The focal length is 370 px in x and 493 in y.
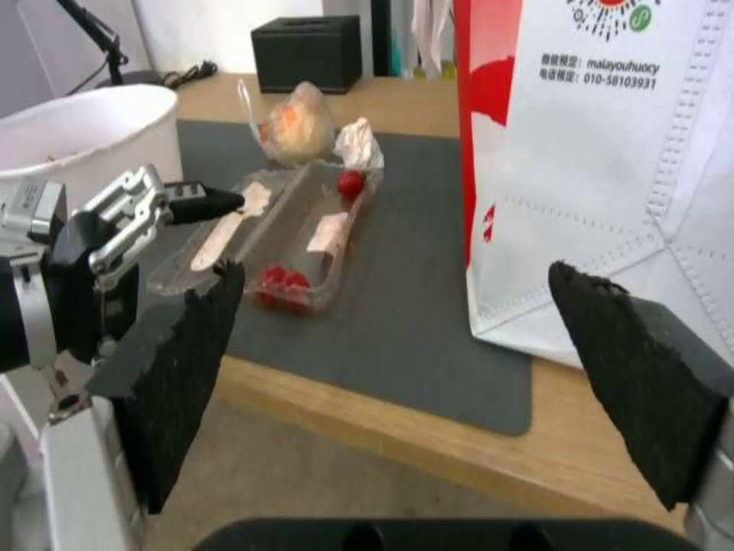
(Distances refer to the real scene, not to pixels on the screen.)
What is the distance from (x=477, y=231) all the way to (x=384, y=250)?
129 millimetres

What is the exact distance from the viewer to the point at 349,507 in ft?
3.337

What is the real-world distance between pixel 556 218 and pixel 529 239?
2.1 cm

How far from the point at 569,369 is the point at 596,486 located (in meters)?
0.069

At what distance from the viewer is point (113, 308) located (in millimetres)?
274

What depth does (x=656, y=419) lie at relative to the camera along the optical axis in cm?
8.4

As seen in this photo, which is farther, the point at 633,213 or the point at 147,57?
the point at 147,57

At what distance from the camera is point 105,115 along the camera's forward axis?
1.766 ft

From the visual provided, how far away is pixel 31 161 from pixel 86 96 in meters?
0.099

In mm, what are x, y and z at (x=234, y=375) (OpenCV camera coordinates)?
(-111, 61, 304)

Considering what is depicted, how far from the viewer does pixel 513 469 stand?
9.49 inches

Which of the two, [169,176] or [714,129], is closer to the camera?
[714,129]

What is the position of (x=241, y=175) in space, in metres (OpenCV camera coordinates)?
(-0.185, -0.109, 0.537)

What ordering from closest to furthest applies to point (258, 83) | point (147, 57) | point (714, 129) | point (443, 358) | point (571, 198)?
1. point (714, 129)
2. point (571, 198)
3. point (443, 358)
4. point (258, 83)
5. point (147, 57)

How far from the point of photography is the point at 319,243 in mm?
398

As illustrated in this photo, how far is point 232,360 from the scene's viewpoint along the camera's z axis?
31.4 cm

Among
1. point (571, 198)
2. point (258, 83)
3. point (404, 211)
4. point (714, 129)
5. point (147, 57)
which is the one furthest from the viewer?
point (147, 57)

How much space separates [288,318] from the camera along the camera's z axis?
34.0 cm

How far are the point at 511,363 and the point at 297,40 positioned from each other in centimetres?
65.5

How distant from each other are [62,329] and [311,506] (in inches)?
34.89

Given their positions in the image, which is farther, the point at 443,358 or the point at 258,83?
the point at 258,83

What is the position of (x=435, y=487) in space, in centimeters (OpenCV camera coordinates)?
(18.3, 44.1, 104.0)

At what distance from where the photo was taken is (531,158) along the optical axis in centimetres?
23.8
